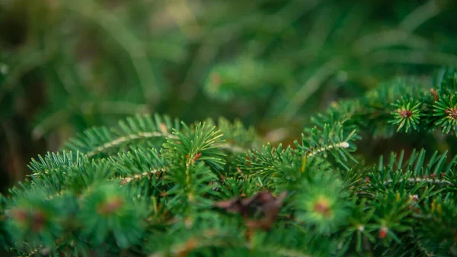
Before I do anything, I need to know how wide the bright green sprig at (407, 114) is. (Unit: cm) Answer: 2.7 cm
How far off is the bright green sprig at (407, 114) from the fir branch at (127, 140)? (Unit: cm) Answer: 25.0 cm
